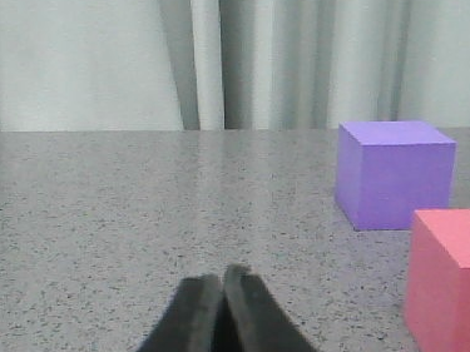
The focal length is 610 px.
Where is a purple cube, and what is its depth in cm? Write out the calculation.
Position in the image: (395, 164)
Edge pixels: (337, 175), (451, 175)
Span in pixels = 451 - 337 = 114 px
Actual span: about 7.8 cm
Depth = focal length * actual span / span in pixels = 610 * 7.8 / 114 = 41.7 cm
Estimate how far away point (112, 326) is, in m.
0.30
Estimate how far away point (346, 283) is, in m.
0.34
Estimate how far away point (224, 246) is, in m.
0.39
